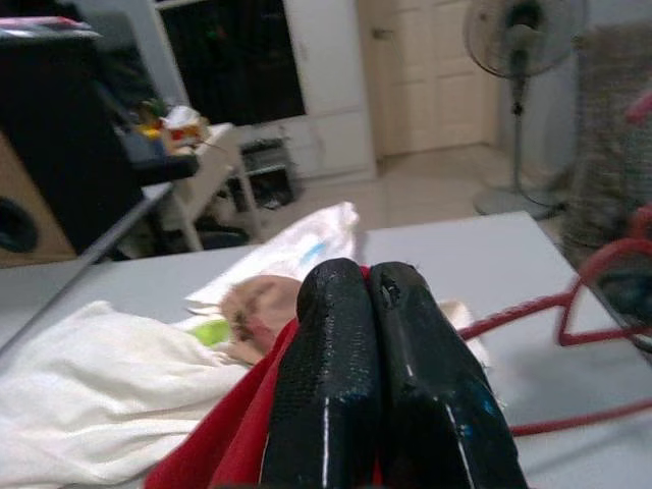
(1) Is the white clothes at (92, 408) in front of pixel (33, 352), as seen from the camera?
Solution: Yep
